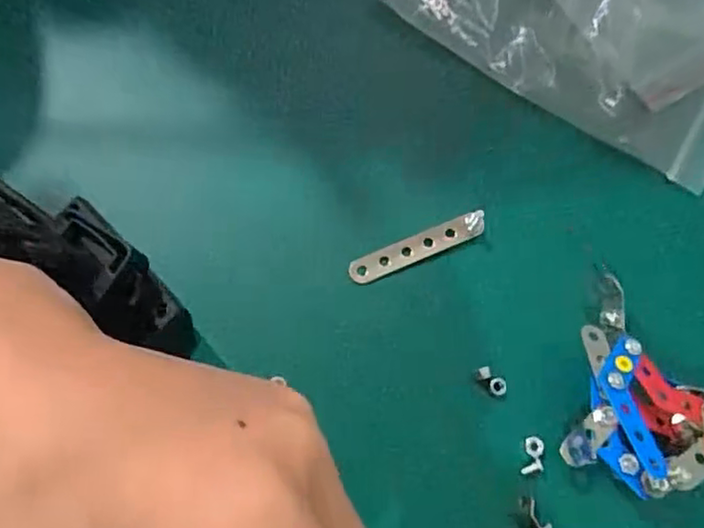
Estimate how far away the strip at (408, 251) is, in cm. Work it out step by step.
Edges: (348, 277), (484, 221)
Real size: about 6.0 cm
Size in pixels = sqrt((484 - 348)^2 + (277 - 221)^2) = 147 px
Focal length: about 640 px
Distance from the camera = focal length * real size / size in pixels = 640 * 6.0 / 147 = 26.1 cm
